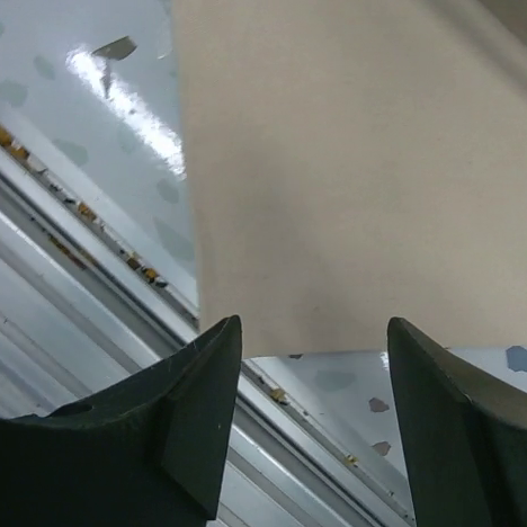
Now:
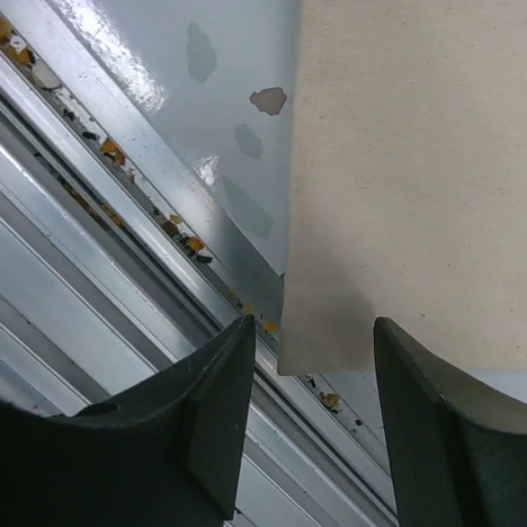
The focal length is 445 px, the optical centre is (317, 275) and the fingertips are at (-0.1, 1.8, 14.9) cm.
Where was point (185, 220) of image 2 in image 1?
[142, 255]
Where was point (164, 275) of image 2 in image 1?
[133, 301]
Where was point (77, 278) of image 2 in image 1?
[67, 308]
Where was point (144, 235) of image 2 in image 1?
[113, 271]
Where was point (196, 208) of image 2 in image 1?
[147, 246]
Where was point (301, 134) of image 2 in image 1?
[194, 182]
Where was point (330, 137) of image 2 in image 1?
[217, 182]
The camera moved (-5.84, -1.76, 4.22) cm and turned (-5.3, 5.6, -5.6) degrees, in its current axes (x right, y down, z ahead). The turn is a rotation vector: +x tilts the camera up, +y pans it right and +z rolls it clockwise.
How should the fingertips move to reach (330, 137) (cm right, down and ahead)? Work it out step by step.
Match in image 1: (217, 182)
Lens distortion: small
With the camera's turn undone = (217, 182) rotated by (5.3, -5.6, 5.6) degrees = (179, 123)
Disparity in x = 179 - 330 = -151 px
Pixels from centre = 179 - 317 = -138 px
Depth = (focal length * move right - pixels from centre * move ahead) / disparity = (445 * (-5.84) - (-138) * 4.22) / (-151) = (-2598.8 - (-582.36)) / (-151) = -2016.44 / (-151) = 13.4 cm
Right of the camera = (x - centre x) * depth / focal length = (330 - 317) * 13.4 / 445 = 0.4 cm
Down from the camera = (y - centre y) * depth / focal length = (137 - 275) * 13.4 / 445 = -4.2 cm
Offset = (right, down, depth) - fingertips = (0.4, -4.2, 13.4) - (-0.1, 1.8, 14.9) = (0.5, -6.0, -1.5) cm
Between the fingers? no
